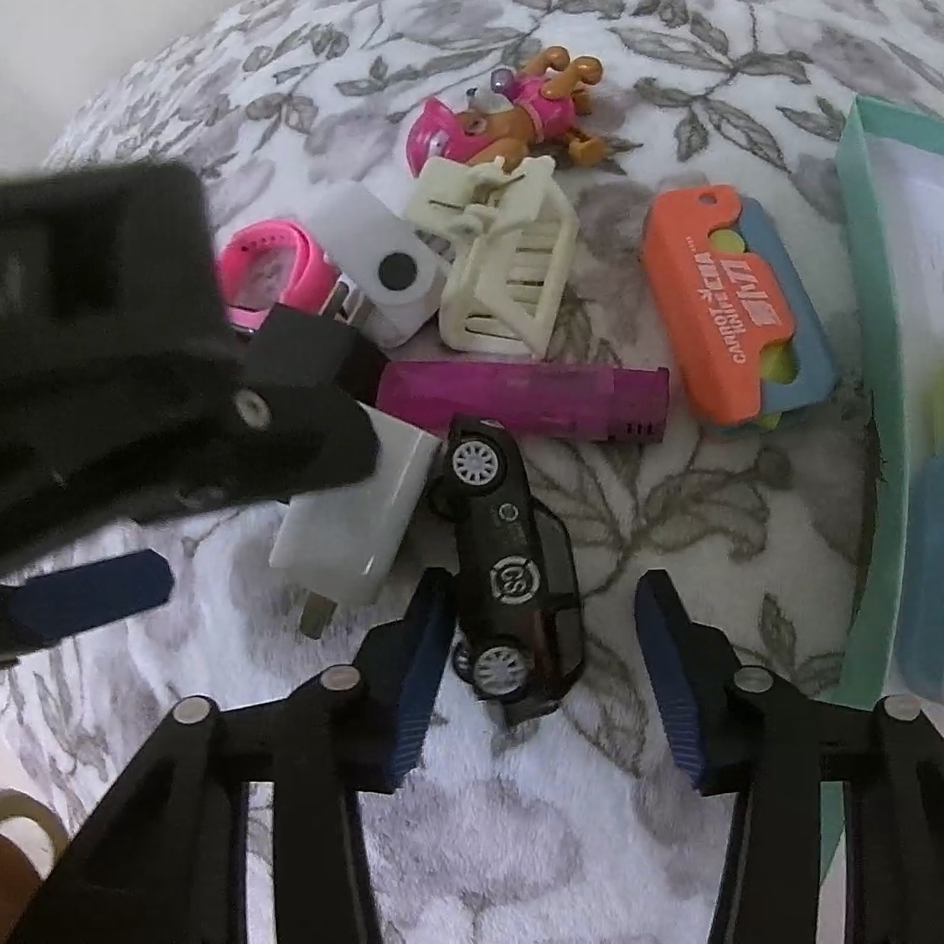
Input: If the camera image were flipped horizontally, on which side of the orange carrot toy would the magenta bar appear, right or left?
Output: Right
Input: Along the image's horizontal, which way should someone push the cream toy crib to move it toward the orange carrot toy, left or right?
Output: Right
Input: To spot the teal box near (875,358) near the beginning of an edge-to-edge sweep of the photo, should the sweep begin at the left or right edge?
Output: Right
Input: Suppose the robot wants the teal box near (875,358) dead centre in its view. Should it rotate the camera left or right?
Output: Right
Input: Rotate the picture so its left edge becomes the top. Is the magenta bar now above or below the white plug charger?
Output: Below
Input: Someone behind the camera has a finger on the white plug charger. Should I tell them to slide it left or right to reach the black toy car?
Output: Right
